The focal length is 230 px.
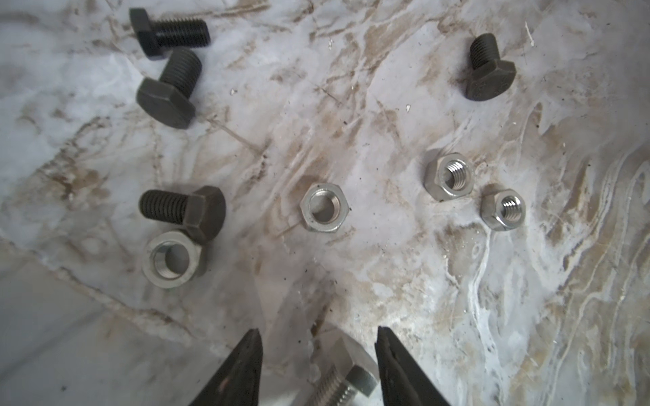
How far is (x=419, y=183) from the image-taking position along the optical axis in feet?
0.45

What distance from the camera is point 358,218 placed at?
129mm

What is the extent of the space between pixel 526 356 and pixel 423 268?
8.3cm

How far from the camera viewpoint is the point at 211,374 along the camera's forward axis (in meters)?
0.11

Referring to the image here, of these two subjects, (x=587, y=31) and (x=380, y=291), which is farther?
(x=587, y=31)

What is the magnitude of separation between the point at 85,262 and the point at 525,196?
0.25m

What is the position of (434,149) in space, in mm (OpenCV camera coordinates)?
(70, -36, 140)

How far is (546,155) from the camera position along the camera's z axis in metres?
0.15

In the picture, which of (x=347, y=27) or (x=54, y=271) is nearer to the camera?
(x=54, y=271)

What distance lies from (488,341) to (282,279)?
0.13m

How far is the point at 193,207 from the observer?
0.319 feet

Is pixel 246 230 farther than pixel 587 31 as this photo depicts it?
No

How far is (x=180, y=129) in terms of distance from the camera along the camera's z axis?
119 millimetres

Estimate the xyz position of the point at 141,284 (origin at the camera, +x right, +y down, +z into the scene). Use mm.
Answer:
(-87, 33, 110)

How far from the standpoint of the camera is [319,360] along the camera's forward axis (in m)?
0.12

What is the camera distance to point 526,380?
13.7 cm

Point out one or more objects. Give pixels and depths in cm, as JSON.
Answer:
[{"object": "silver screw", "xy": [351, 384], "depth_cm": 10.1}]
